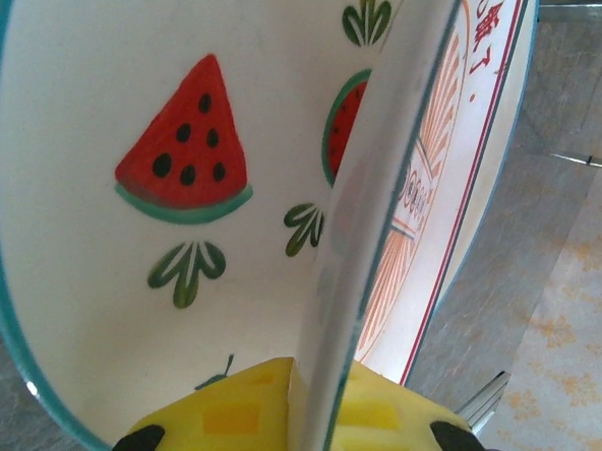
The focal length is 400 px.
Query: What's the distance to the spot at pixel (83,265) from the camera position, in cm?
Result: 7.8 centimeters
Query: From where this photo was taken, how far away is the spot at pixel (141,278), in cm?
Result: 8.9 centimeters
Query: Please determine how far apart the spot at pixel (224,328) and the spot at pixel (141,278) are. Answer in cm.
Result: 3.4 centimeters
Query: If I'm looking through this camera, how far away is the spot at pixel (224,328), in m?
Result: 0.114 meters
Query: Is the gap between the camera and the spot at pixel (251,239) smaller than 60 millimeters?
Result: no
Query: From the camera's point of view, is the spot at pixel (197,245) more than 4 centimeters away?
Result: yes
